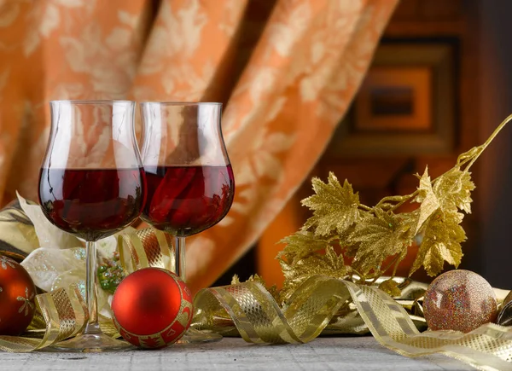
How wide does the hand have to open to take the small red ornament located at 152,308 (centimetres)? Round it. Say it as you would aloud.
six centimetres
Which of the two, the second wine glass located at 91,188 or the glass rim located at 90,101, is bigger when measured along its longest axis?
the second wine glass
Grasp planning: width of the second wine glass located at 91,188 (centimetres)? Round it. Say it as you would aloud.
eight centimetres
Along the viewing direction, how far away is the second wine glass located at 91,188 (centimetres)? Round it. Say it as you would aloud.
eighty-four centimetres
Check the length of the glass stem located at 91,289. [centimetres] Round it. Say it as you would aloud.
seven centimetres
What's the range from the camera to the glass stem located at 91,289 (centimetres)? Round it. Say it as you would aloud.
eighty-six centimetres
